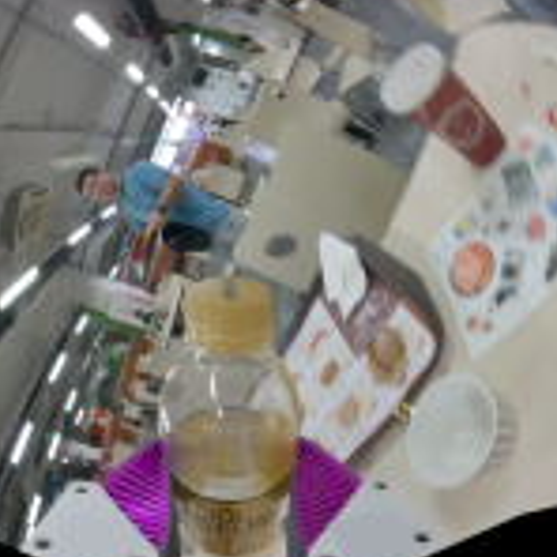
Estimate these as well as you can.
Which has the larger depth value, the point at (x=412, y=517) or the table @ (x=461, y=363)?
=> the table @ (x=461, y=363)
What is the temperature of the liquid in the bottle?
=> The photo cannot show that.
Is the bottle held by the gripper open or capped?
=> It is capped.
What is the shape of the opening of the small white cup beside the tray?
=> The opening of the small white cup is round.
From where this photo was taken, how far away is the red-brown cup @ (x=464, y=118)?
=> 24.3 centimeters
